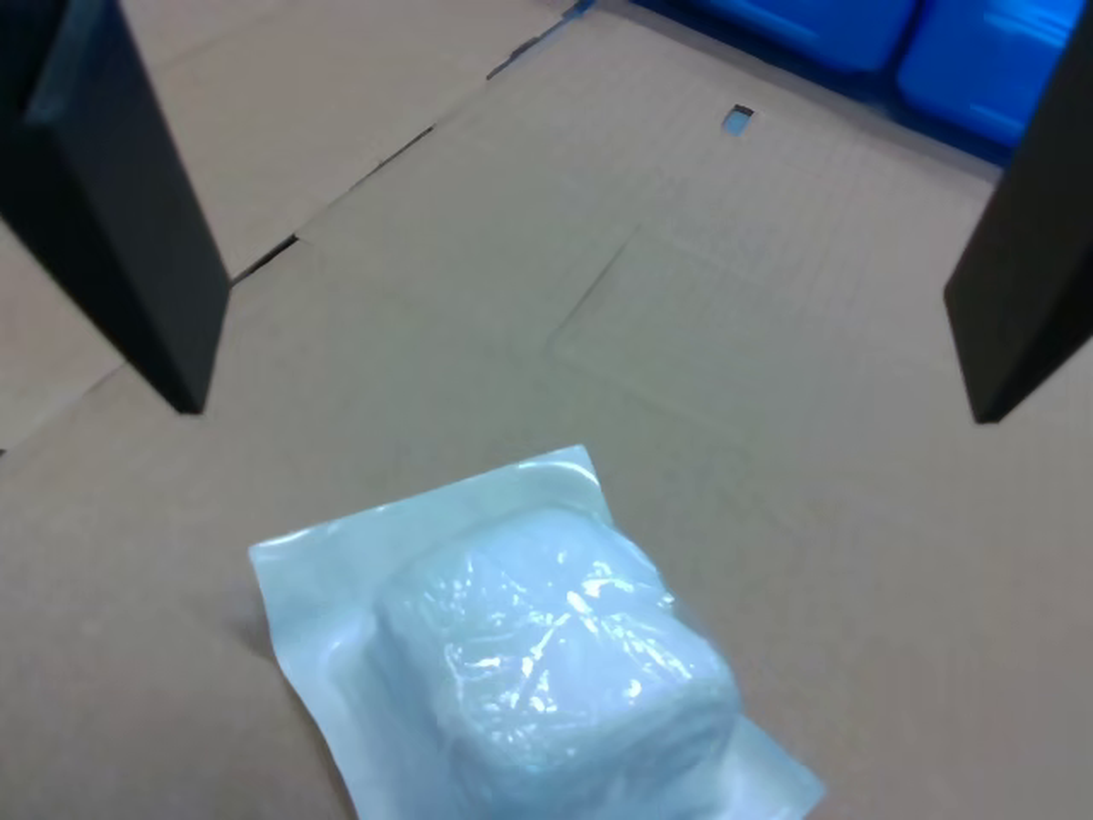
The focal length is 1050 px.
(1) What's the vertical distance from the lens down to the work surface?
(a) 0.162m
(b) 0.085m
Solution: (a) 0.162m
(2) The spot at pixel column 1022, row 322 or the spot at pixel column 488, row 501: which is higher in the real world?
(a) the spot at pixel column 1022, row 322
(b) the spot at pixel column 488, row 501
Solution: (a) the spot at pixel column 1022, row 322
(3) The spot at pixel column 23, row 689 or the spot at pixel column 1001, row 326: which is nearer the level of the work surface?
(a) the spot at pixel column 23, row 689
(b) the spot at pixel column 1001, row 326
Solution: (a) the spot at pixel column 23, row 689
